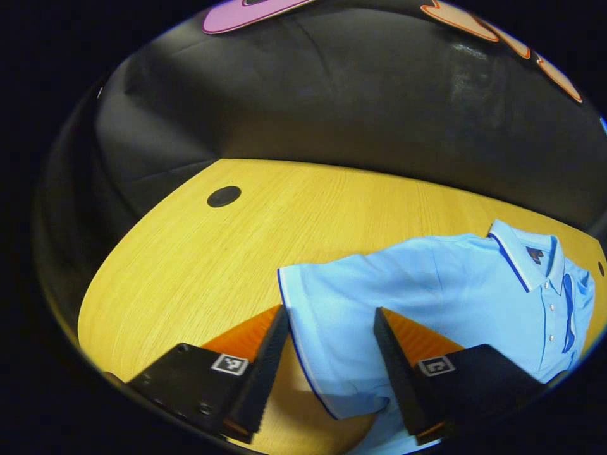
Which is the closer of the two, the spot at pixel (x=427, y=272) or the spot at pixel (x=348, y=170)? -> spot at pixel (x=427, y=272)
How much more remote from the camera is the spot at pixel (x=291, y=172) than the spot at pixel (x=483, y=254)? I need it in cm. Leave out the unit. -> 16.3
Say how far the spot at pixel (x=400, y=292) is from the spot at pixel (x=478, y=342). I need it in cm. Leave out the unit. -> 9.2
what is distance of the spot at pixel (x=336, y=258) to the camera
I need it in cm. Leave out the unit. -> 17.8
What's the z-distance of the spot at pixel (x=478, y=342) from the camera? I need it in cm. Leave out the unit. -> 8.8
